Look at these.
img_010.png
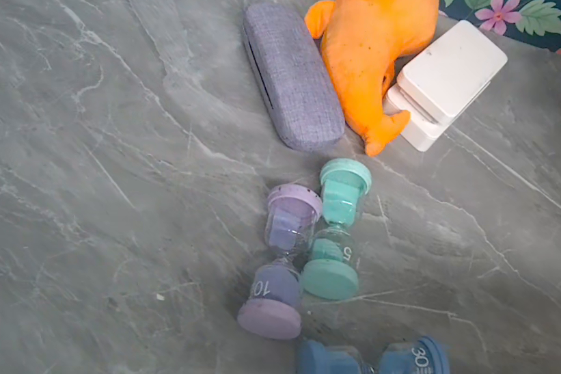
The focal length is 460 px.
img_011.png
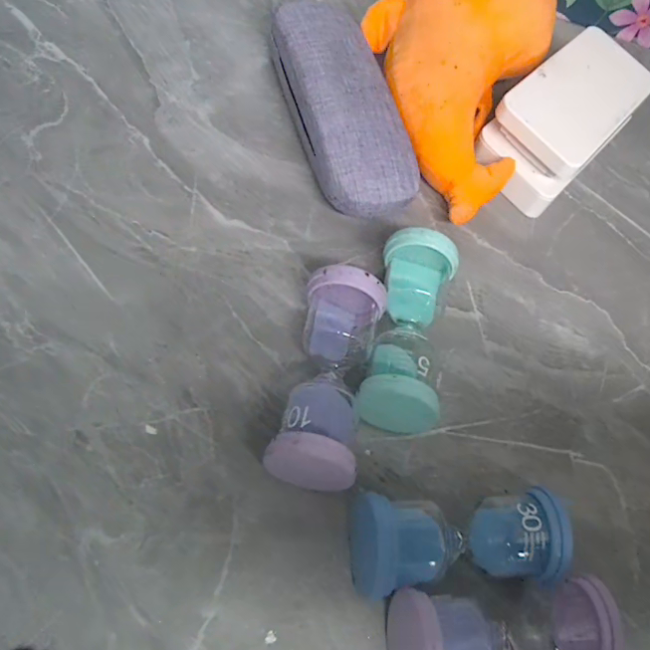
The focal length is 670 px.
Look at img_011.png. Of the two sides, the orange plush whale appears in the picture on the right.
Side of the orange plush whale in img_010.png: right.
